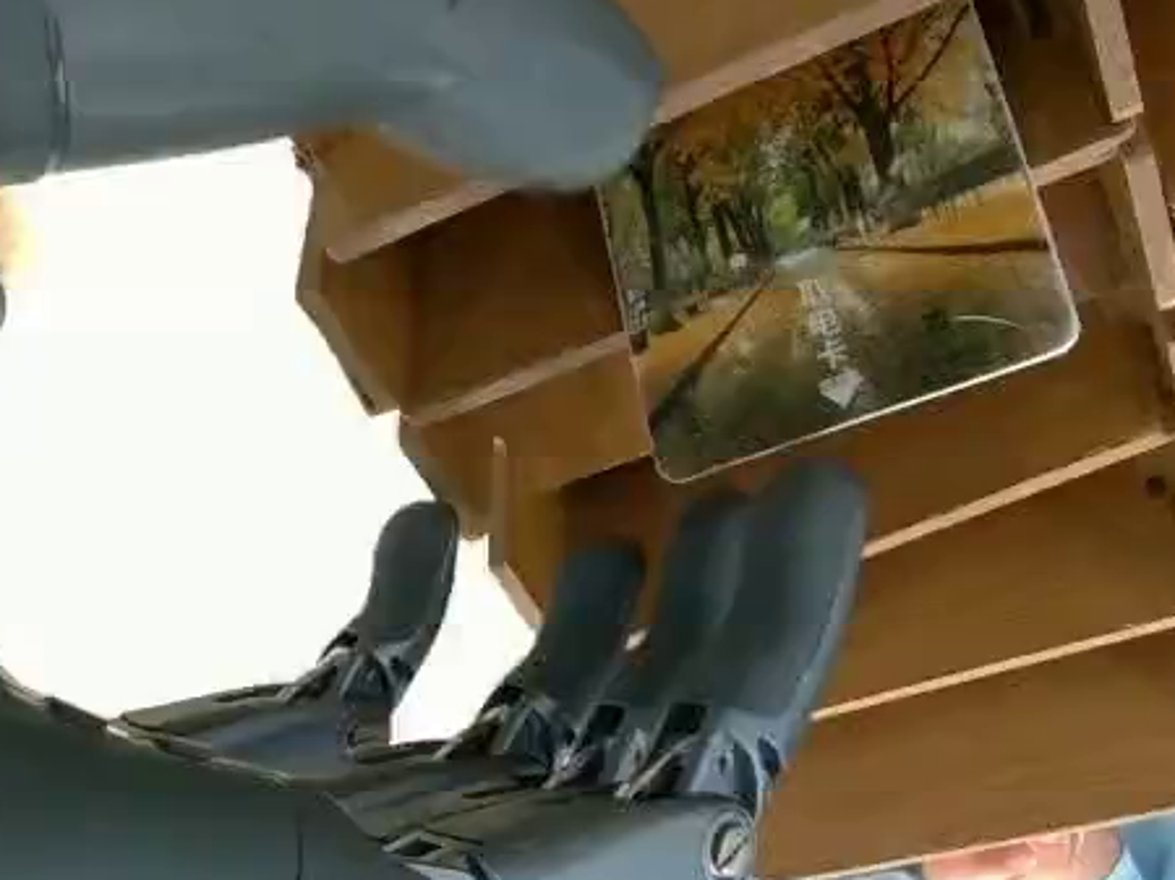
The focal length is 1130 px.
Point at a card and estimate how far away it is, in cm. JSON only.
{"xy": [844, 241], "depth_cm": 14.5}
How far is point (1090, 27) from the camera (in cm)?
12.8
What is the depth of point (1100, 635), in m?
0.178
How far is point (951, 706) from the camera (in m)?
0.213
